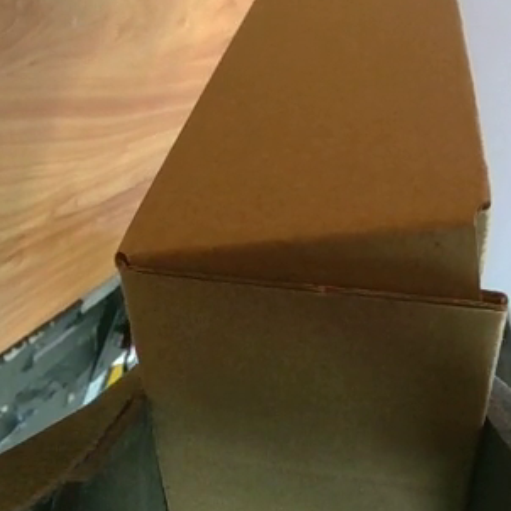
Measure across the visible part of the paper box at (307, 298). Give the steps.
Actual span ≈ 4.6 cm
Opposite edges: (132, 324), (479, 274)
Apparent span = √((479 − 132)² + (324 − 274)²) = 351 px
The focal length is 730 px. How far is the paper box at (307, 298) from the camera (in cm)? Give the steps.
Depth = focal length × actual span / apparent span = 730 × 4.6 / 351 = 9.6 cm
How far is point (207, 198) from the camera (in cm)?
10.0
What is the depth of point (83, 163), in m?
0.336
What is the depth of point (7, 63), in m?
0.232
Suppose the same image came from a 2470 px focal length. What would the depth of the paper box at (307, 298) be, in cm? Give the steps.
Depth = focal length × actual span / apparent span = 2470 × 4.6 / 351 = 32.4 cm
